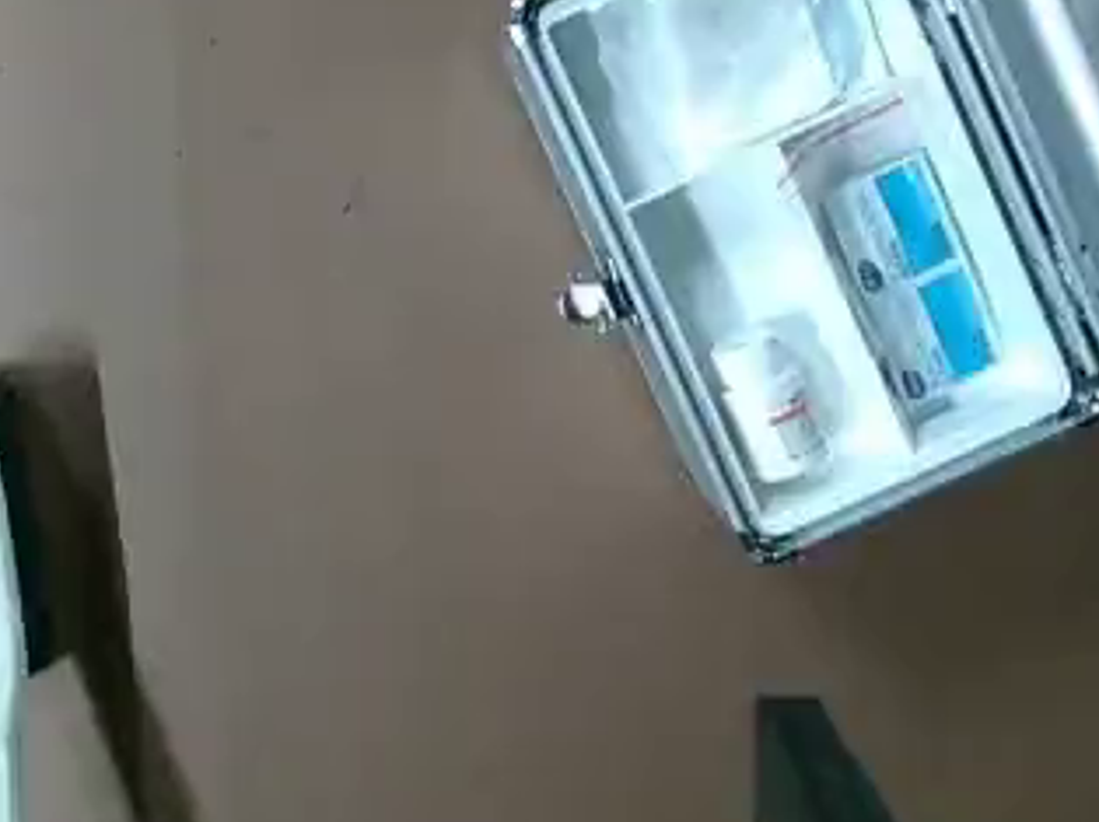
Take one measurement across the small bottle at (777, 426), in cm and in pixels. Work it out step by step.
Actual span ~ 6.1 cm
Endpoints: (747, 335), (794, 478)
Apparent span = sqrt((794 - 747)**2 + (478 - 335)**2) = 151 px
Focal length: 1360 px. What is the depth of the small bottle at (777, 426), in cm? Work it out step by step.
Depth = focal length * actual span / apparent span = 1360 * 6.1 / 151 = 54.9 cm
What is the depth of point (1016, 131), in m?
0.535
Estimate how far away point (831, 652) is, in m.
0.665
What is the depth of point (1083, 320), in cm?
53.9
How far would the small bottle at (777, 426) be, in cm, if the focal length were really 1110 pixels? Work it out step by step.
Depth = focal length * actual span / apparent span = 1110 * 6.1 / 151 = 44.8 cm
